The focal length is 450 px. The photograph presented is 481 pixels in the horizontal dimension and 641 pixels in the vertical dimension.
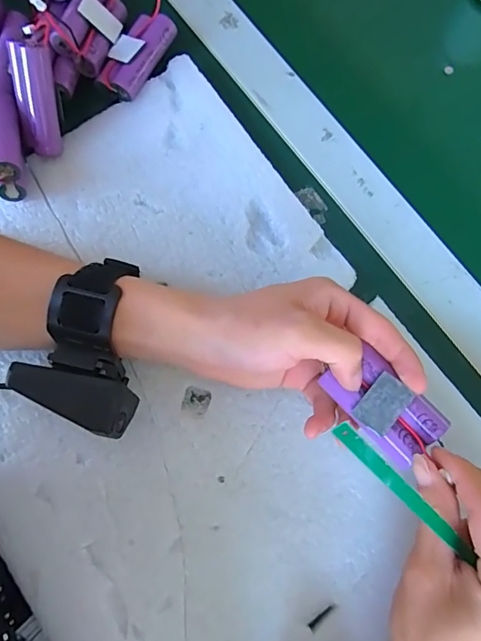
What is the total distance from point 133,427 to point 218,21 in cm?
31.6

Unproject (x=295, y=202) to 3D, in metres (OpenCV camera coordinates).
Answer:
(0.039, -0.082, 0.315)

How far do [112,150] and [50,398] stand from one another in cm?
17.7

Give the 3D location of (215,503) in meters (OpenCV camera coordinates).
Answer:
(-0.015, 0.111, 0.276)

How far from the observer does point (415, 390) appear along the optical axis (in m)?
0.23

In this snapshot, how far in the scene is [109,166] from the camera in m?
0.32

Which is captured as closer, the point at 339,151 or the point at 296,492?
the point at 296,492

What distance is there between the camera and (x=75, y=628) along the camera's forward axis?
10.28 inches

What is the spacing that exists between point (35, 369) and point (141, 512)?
0.10m

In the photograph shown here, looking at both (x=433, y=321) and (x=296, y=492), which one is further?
(x=433, y=321)

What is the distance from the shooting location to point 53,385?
10.18 inches

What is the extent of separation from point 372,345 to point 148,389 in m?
0.14

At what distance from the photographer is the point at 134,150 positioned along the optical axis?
1.057 feet

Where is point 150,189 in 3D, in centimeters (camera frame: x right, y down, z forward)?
(-6.2, -9.1, 31.7)

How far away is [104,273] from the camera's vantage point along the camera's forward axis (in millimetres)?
255

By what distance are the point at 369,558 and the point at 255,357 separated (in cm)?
14.4

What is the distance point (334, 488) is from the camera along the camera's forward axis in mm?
273

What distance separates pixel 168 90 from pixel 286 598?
0.34 meters

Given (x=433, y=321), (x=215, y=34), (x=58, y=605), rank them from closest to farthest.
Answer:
(x=58, y=605), (x=433, y=321), (x=215, y=34)

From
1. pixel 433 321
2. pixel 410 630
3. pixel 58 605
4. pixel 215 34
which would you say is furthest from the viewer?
pixel 215 34

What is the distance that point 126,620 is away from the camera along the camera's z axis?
0.26 meters

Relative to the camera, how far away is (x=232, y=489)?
0.28 m

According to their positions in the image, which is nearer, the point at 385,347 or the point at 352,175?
the point at 385,347
